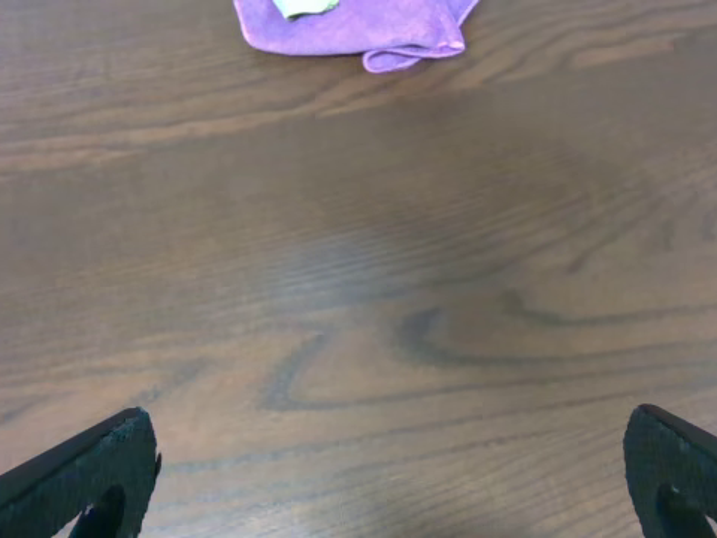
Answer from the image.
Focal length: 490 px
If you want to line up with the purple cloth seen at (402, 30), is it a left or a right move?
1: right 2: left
1
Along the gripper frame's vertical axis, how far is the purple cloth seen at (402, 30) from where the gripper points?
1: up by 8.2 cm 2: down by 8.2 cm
1
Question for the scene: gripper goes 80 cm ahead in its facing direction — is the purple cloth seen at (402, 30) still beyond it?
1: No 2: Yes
1
